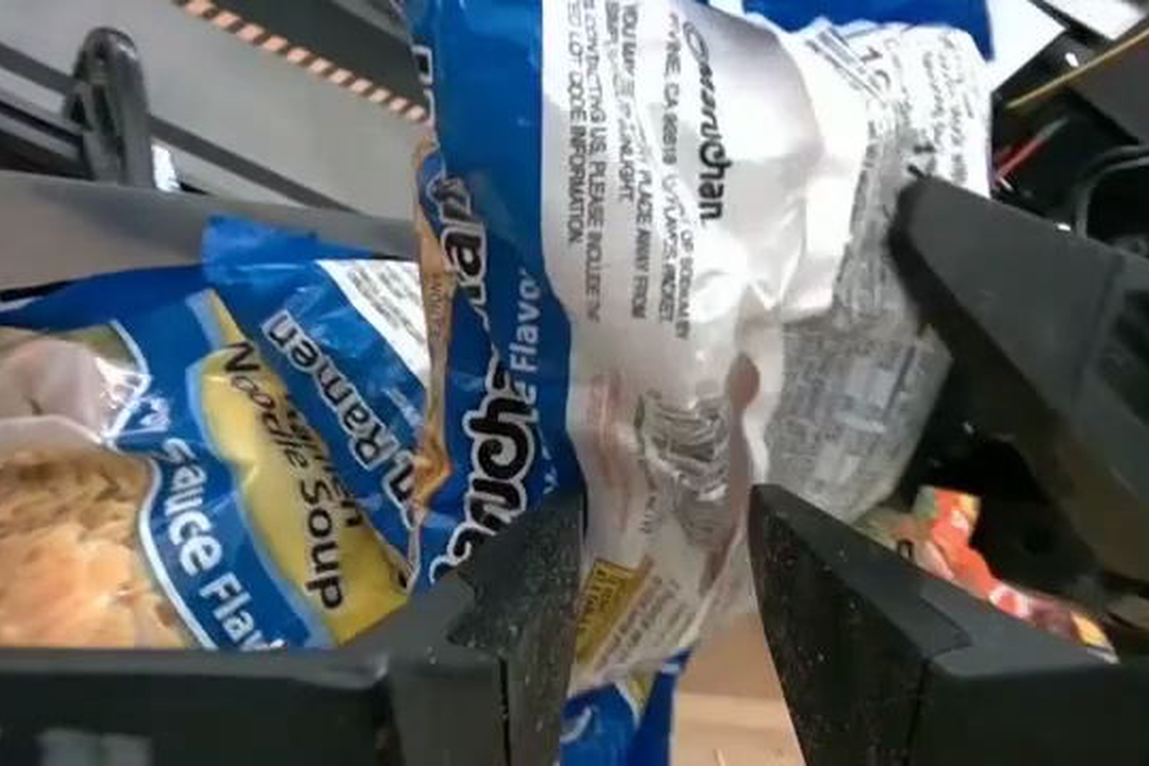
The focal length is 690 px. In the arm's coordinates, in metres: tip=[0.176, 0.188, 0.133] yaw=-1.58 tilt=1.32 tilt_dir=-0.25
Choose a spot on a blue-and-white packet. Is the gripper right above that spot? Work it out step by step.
Blue-and-white packet: at (701, 320)
Going straight down, the gripper lands at: (664, 510)
Gap right in the image ≈ -0.020 m (as if seen from straight overhead; perspective puts the point's pixel right of the landing spot)
Gap up in the image ≈ 0.005 m
Image right, in the arm's axes = (cos(yaw), sin(yaw)) = (cos(-1.58), sin(-1.58)) = (-0.009, -1.000)
Image up, in the arm's axes = (-sin(yaw), cos(yaw)) = (1.000, -0.009)
Move = gap right × image right + gap up × image up = -0.020 × (-0.009, -1.000) + 0.005 × (1.000, -0.009) = (0.005, 0.020) m
New position = tip + move = (0.176, 0.188) + (0.005, 0.020) = (0.181, 0.208) m
Distance to move = √(0.005² + 0.020²) = 0.021 m
Lined up (within 0.02 m)? 0.021 ≥ 0.02, so no
